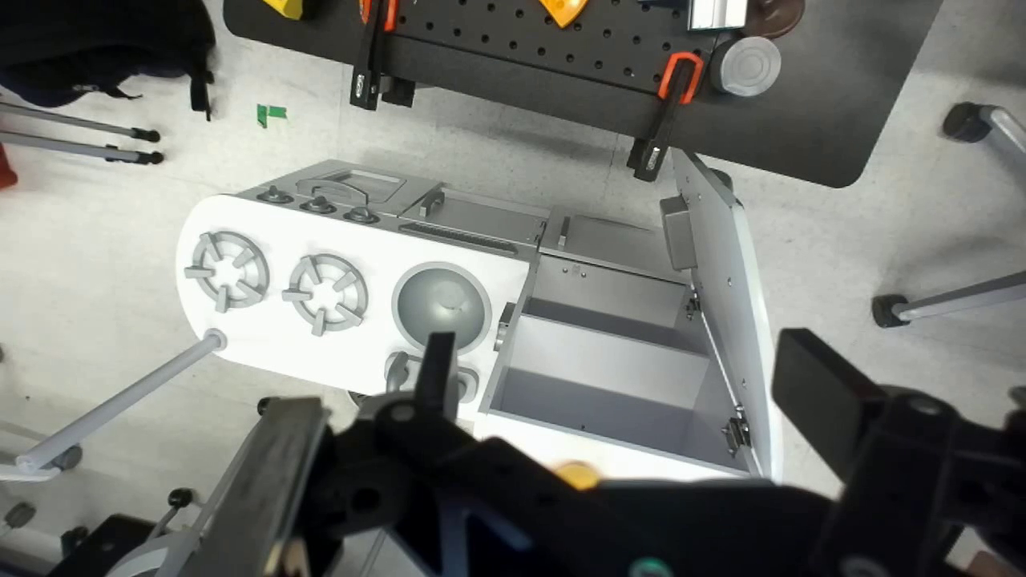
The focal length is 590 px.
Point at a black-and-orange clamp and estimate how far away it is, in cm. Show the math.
Location: (678, 86)
Opposite edges: (639, 179), (691, 53)
Size in pixels = sqrt((691 - 639)^2 + (179 - 53)^2) = 136 px
Physical size: about 11.0 cm
Depth = focal length * physical size / size in pixels = 590 * 11.0 / 136 = 47.7 cm
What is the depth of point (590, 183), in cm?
130.5
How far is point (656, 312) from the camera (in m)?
1.02
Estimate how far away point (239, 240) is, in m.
0.95
